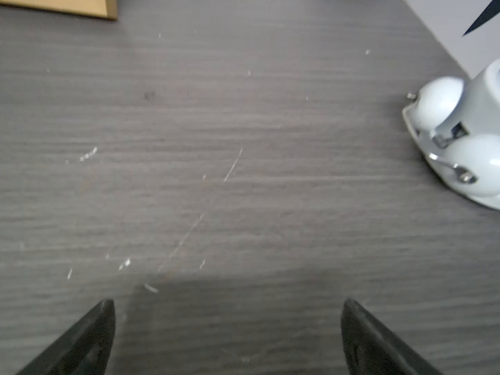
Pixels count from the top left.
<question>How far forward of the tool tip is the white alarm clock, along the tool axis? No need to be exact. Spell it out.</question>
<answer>Seven centimetres</answer>
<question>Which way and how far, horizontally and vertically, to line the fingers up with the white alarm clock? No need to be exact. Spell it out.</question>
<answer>Fifteen centimetres right; five centimetres up</answer>
